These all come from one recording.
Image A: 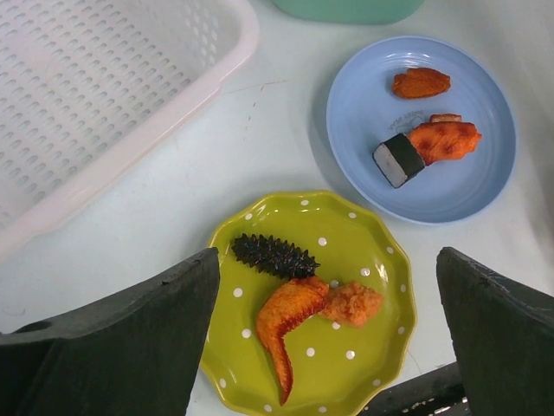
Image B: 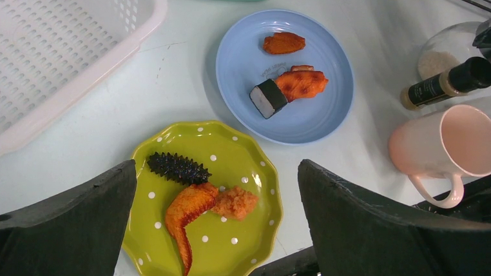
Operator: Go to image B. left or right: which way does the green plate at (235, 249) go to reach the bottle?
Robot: Right
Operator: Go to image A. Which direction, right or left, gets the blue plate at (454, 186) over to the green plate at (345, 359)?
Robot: Left
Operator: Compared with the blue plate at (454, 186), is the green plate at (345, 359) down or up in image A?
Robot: Down
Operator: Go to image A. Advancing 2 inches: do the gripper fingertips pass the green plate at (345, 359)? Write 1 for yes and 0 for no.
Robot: 1
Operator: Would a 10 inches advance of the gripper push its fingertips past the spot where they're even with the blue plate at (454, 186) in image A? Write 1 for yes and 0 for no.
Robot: 1
